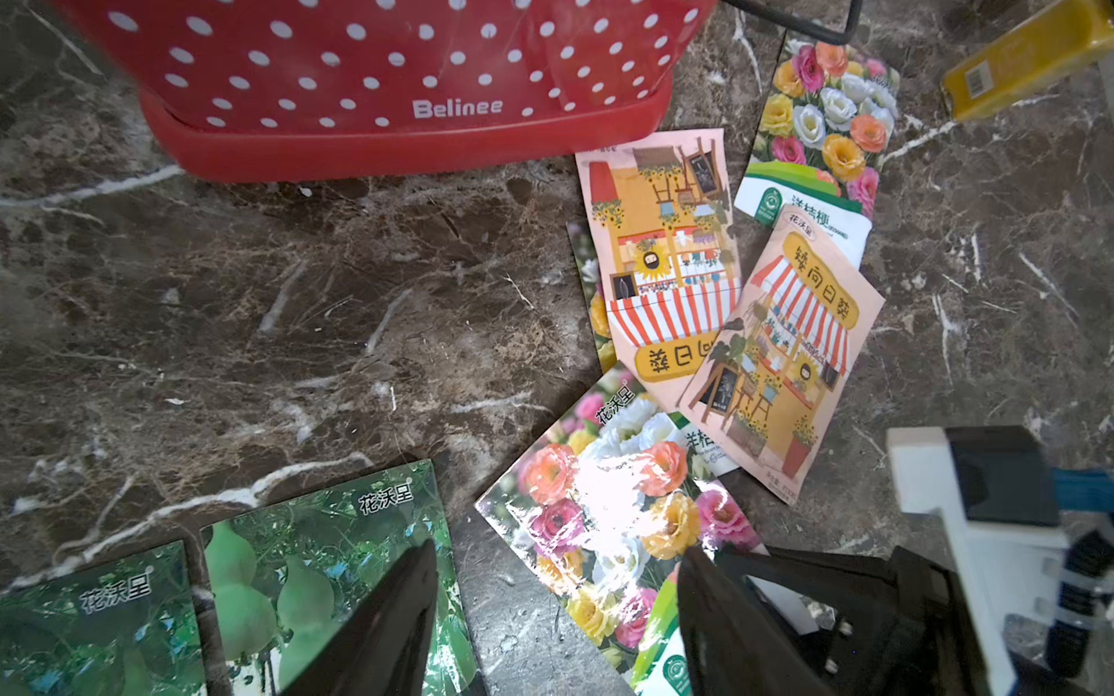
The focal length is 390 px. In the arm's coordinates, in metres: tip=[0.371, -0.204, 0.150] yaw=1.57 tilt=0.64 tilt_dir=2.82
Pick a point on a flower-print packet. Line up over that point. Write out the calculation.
Flower-print packet: at (601, 506)
Where the gripper would land: (499, 475)
Gap right in the picture ≈ 0.059 m
Gap up in the picture ≈ -0.018 m
Picture right, in the arm's axes = (cos(yaw), sin(yaw)) = (cos(1.57), sin(1.57)) = (0.001, 1.000)
Picture up, in the arm's axes = (-sin(yaw), cos(yaw)) = (-1.000, 0.001)
Move = gap right * picture right + gap up * picture up = 0.059 * (0.001, 1.000) + (-0.018) * (-1.000, 0.001) = (0.018, 0.059) m
New position = tip + move = (0.371, -0.204) + (0.018, 0.059) = (0.389, -0.145) m
Length of the move = sqrt(0.018^2 + 0.059^2) = 0.062 m
Lined up before moving (within 0.02 m)? 0.062 >= 0.02, so no
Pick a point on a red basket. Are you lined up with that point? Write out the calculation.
Red basket: at (288, 88)
Where the gripper would land: (499, 475)
Gap right in the picture ≈ -0.094 m
Gap up in the picture ≈ 0.156 m
Picture right, in the arm's axes = (cos(yaw), sin(yaw)) = (cos(1.57), sin(1.57)) = (0.001, 1.000)
Picture up, in the arm's axes = (-sin(yaw), cos(yaw)) = (-1.000, 0.001)
Move = gap right * picture right + gap up * picture up = -0.094 * (0.001, 1.000) + 0.156 * (-1.000, 0.001) = (-0.156, -0.094) m
New position = tip + move = (0.371, -0.204) + (-0.156, -0.094) = (0.215, -0.298) m
Length of the move = sqrt((-0.156)^2 + (-0.094)^2) = 0.182 m
Lined up (within 0.02 m)? 0.182 >= 0.02, so no
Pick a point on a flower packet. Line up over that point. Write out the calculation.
Flower packet: at (829, 114)
Where the gripper would land: (499, 475)
Gap right in the picture ≈ 0.260 m
Gap up in the picture ≈ 0.253 m
Picture right, in the arm's axes = (cos(yaw), sin(yaw)) = (cos(1.57), sin(1.57)) = (0.001, 1.000)
Picture up, in the arm's axes = (-sin(yaw), cos(yaw)) = (-1.000, 0.001)
Move = gap right * picture right + gap up * picture up = 0.260 * (0.001, 1.000) + 0.253 * (-1.000, 0.001) = (-0.253, 0.260) m
New position = tip + move = (0.371, -0.204) + (-0.253, 0.260) = (0.118, 0.056) m
Length of the move = sqrt((-0.253)^2 + 0.260^2) = 0.363 m
Lined up before moving (within 0.02 m)? 0.363 >= 0.02, so no
